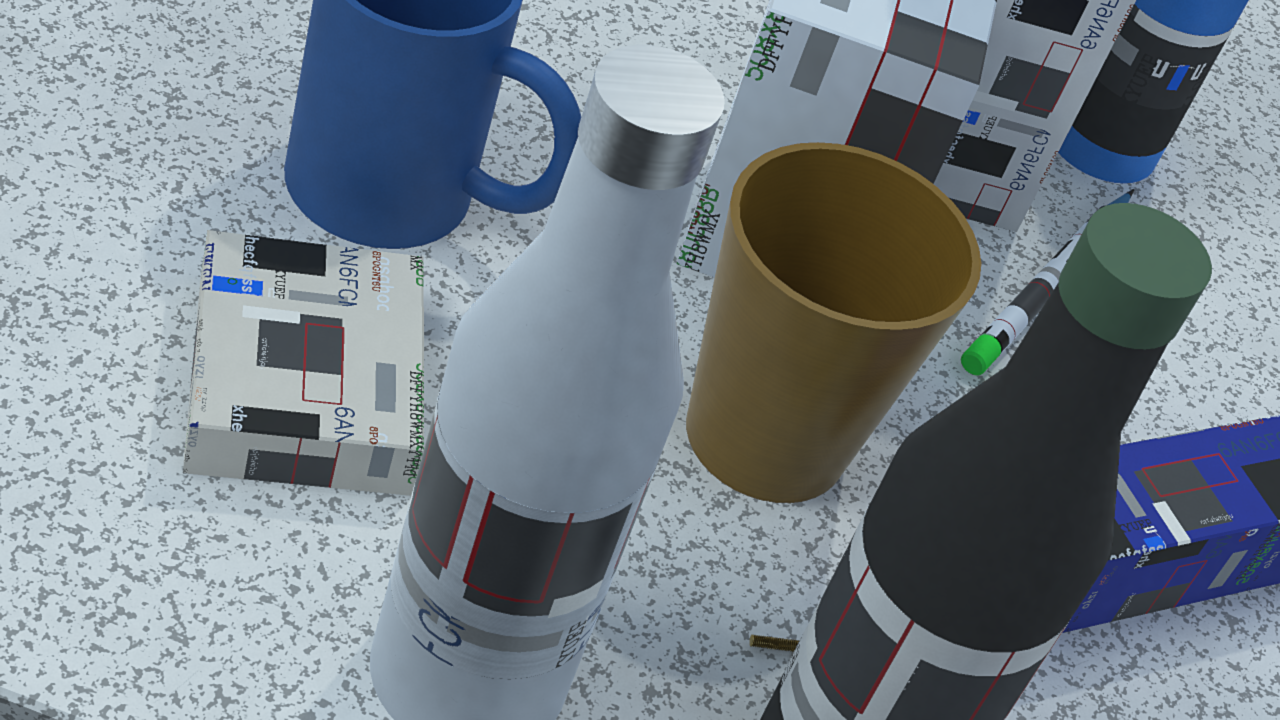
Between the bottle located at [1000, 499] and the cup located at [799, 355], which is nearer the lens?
bottle
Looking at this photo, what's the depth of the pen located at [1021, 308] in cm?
80.9
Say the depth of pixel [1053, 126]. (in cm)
81.4
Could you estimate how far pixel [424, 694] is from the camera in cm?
61.9
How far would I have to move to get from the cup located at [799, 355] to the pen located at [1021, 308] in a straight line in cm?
17.1
